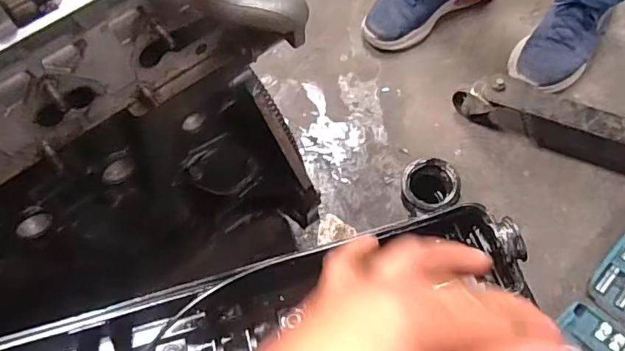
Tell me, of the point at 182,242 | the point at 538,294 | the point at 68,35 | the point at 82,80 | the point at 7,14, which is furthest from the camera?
the point at 538,294

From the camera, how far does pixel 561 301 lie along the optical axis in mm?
773

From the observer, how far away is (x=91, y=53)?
1.265ft

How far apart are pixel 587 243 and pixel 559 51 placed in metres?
0.340

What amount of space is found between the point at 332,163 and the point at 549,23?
46.1 centimetres

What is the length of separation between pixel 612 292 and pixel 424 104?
1.412 ft

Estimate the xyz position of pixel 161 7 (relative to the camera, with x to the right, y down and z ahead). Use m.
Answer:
(-0.119, -0.132, 0.397)

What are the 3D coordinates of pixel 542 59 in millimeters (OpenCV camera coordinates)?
(406, -205, 890)

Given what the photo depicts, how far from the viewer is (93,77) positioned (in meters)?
0.405

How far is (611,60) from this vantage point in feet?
3.104

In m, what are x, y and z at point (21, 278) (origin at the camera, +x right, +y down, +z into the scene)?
(-0.309, 0.109, 0.534)

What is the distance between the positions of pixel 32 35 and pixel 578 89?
907mm

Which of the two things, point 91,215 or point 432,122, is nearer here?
point 91,215

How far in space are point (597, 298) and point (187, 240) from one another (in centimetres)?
59.6

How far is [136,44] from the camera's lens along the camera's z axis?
40.8cm

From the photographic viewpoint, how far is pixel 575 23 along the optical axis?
2.932 ft

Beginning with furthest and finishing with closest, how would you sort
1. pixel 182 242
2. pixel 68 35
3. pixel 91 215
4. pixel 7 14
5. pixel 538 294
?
pixel 538 294, pixel 182 242, pixel 91 215, pixel 68 35, pixel 7 14

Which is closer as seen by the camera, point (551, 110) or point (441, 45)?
point (551, 110)

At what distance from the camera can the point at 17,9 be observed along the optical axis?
0.323 m

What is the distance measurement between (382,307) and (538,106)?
726 millimetres

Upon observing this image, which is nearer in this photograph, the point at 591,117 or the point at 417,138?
the point at 591,117

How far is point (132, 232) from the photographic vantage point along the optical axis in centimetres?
59.1

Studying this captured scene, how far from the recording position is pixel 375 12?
979 mm
